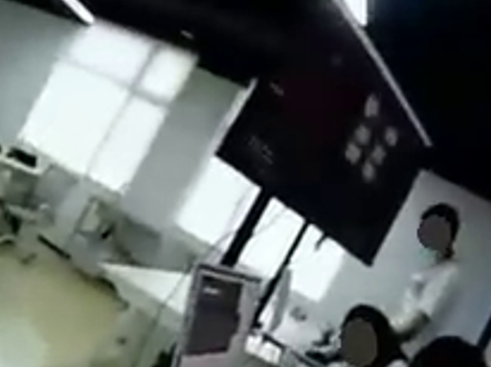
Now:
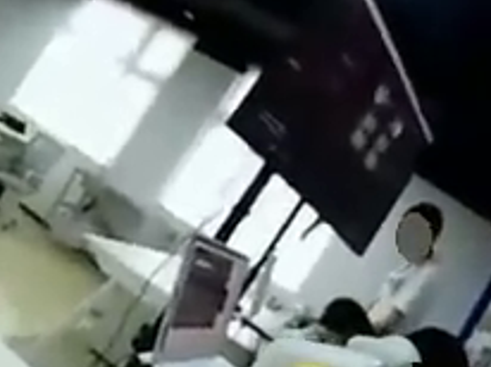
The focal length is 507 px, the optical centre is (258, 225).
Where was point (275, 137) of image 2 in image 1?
[265, 161]
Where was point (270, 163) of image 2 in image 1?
[264, 187]
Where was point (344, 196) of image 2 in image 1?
[345, 211]
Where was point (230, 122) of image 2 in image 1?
[221, 149]
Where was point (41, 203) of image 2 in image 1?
[59, 235]
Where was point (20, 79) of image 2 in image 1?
[26, 113]
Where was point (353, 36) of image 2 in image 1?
[338, 51]
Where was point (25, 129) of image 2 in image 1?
[36, 163]
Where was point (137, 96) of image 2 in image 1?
[143, 119]
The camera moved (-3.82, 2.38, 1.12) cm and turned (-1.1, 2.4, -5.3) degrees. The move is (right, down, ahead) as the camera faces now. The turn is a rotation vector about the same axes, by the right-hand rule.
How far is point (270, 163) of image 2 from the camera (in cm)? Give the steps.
Same point in image 1: (264, 187)
Lens distortion: small
With the camera's turn undone = (264, 187) rotated by (1.1, -2.4, 5.3) degrees = (247, 177)
Shift in x = 247 - 270 = -23 px
Pixels from centre = 247 - 258 = -11 px
Depth = (focal length · move right - pixels from centre · move ahead) / shift = (507 · (-3.82) - (-11) · 1.12) / (-23) = (-1936.74 - (-12.32)) / (-23) = -1924.42 / (-23) = 83.7 cm
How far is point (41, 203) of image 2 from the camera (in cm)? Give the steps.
Same point in image 1: (59, 235)
Lens distortion: too large to triangulate
Estimated depth ≈ 484.8 cm
